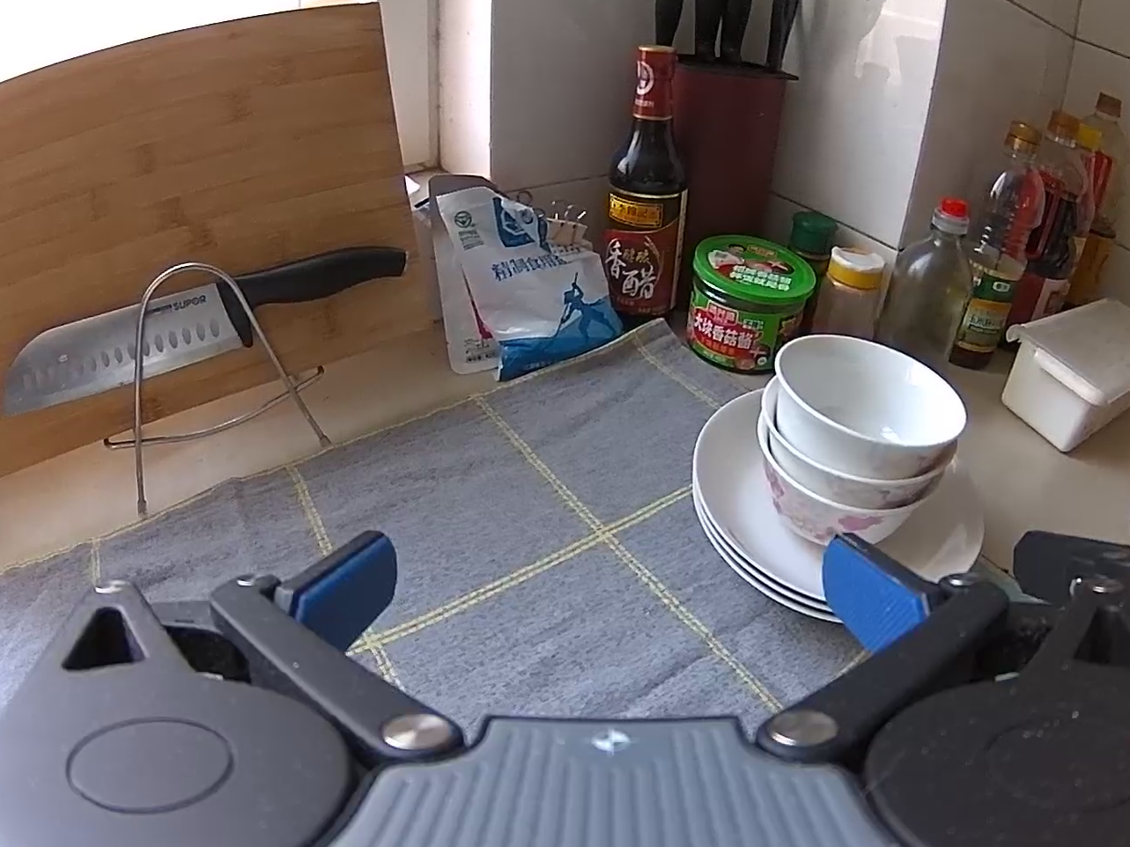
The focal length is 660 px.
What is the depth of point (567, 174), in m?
0.587
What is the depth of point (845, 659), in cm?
31.4
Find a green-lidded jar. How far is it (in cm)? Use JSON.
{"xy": [751, 285], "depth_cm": 50.2}
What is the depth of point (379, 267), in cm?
41.6
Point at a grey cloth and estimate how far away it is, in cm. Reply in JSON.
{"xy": [561, 580], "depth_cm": 35.3}
